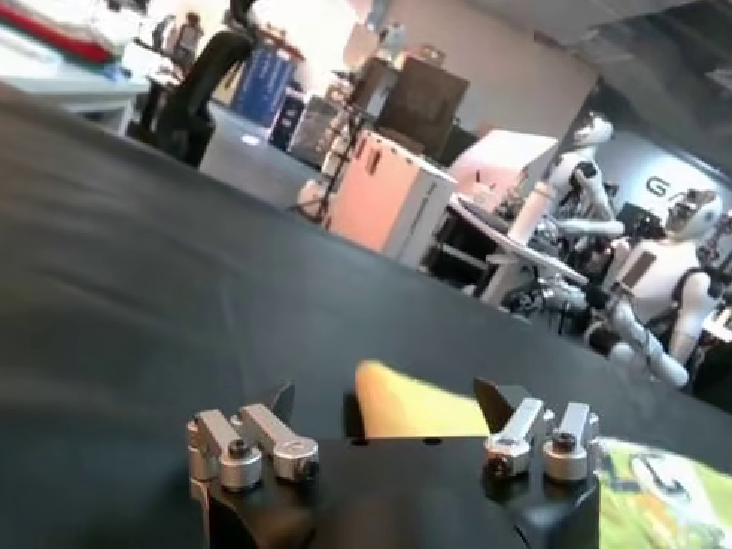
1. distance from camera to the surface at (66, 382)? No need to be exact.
approximately 20cm
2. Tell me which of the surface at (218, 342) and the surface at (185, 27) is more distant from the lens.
the surface at (185, 27)
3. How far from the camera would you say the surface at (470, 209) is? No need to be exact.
approximately 174cm
